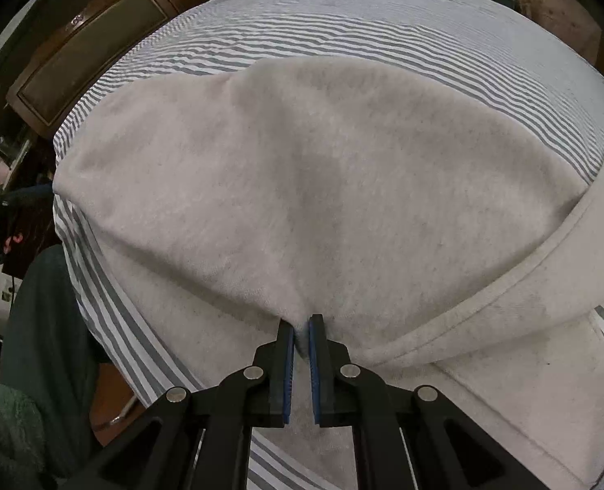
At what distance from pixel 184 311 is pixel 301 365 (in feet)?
0.26

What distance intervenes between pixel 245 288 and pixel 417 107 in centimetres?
16.7

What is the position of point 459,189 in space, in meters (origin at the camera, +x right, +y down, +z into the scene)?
(0.097, -0.036, 0.131)

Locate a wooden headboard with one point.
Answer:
(79, 64)

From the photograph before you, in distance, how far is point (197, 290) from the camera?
14.5 cm

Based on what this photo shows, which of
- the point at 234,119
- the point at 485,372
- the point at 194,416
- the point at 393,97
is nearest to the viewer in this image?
the point at 194,416

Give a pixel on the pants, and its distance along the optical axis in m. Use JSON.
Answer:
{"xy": [324, 178], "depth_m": 0.148}

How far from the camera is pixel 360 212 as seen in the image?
0.460 feet

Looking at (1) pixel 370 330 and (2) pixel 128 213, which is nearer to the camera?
(1) pixel 370 330

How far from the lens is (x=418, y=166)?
0.14 metres

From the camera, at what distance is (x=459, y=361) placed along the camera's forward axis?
0.375ft

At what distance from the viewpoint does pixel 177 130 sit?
197 millimetres

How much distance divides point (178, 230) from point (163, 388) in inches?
4.41

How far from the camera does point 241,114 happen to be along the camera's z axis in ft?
0.59

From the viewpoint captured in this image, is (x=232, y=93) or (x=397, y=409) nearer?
(x=397, y=409)

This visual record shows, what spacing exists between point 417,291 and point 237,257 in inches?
4.06

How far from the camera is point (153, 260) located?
0.514ft

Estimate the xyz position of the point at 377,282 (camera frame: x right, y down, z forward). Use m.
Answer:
(0.041, 0.020, 0.132)

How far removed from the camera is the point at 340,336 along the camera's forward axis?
0.418 ft
